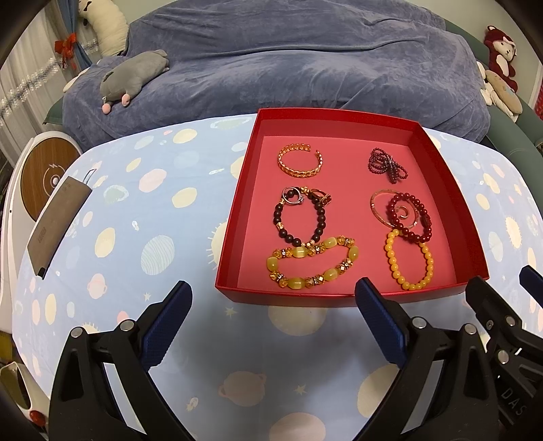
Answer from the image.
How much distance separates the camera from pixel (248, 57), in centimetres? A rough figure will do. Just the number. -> 72
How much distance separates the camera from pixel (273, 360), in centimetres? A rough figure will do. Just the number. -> 14
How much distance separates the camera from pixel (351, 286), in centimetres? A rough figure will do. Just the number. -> 17
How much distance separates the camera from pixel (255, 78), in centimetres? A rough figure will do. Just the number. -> 62
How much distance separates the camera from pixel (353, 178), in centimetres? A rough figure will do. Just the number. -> 24
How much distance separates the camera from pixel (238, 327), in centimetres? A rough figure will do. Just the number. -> 16
